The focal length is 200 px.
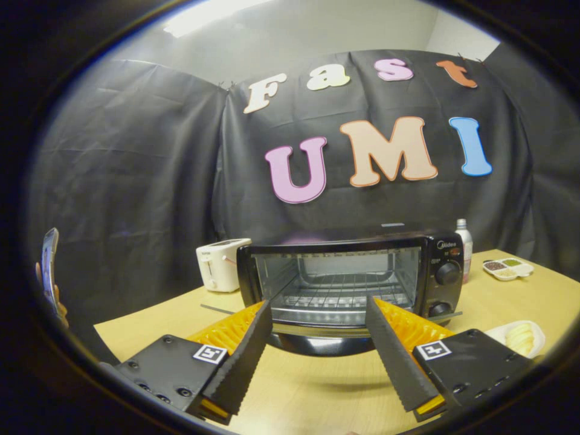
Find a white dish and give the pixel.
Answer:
(535, 331)

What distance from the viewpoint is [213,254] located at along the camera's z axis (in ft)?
1.84

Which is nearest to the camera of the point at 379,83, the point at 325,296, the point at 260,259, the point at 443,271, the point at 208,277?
the point at 443,271

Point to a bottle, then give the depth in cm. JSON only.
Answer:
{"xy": [467, 247], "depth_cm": 33.1}

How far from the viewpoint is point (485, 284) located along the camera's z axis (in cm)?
28.1

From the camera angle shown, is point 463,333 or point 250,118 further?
point 250,118

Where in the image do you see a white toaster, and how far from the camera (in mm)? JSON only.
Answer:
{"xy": [220, 263], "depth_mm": 561}

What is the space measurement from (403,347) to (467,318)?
342 mm

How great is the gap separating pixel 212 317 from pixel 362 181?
710 millimetres

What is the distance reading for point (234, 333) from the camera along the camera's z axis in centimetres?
9.1

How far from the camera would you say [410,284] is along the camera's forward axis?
0.26m

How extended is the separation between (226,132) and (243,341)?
120.0 centimetres

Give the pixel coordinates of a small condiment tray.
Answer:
[508, 269]

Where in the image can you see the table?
(318, 392)

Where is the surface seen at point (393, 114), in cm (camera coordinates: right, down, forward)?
(39.4, -49.4, 62.3)

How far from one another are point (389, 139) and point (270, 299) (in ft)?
2.39

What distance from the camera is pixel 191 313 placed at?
1.448 feet

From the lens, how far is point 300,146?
811mm

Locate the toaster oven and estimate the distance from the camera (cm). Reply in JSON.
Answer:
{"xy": [348, 278], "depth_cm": 44.6}

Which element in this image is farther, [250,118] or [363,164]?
[250,118]

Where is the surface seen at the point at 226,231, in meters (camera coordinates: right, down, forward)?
(-0.333, 0.081, 0.999)

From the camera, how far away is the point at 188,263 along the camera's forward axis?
0.84 m

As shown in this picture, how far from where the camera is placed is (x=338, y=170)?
0.74 metres
